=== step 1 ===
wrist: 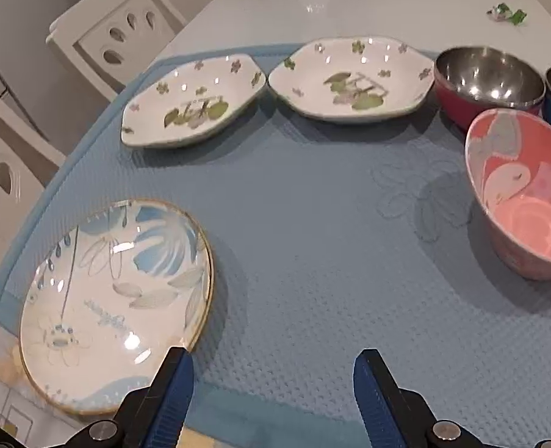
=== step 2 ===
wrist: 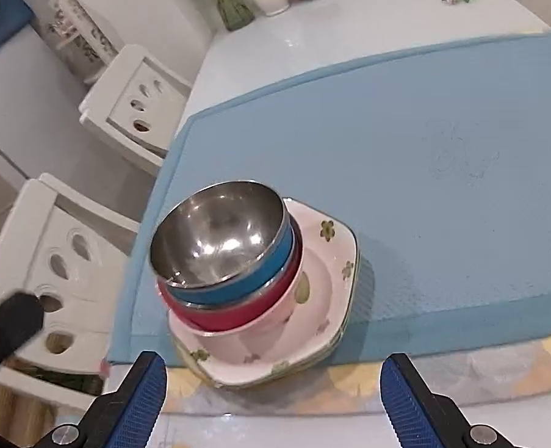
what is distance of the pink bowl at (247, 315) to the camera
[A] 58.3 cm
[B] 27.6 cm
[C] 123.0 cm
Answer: [B] 27.6 cm
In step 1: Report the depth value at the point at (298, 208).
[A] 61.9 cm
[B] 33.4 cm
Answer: [B] 33.4 cm
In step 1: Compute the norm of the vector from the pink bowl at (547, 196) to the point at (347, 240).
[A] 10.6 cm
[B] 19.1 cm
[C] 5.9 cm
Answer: [B] 19.1 cm
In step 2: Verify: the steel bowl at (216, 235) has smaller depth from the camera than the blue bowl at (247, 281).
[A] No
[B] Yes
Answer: [A] No
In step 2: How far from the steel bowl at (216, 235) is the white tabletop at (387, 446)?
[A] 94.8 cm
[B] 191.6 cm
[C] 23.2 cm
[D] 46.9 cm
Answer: [C] 23.2 cm
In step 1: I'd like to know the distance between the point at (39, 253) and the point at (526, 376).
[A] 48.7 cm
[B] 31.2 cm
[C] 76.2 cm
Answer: [A] 48.7 cm
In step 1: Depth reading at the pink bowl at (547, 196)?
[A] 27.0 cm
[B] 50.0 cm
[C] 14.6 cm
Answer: [A] 27.0 cm
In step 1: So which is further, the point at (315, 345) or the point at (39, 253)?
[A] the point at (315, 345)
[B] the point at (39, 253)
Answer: [B] the point at (39, 253)
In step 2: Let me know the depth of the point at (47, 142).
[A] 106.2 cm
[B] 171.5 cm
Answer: [A] 106.2 cm
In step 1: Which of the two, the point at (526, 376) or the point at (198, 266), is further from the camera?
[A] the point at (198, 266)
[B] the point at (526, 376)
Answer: [A] the point at (198, 266)
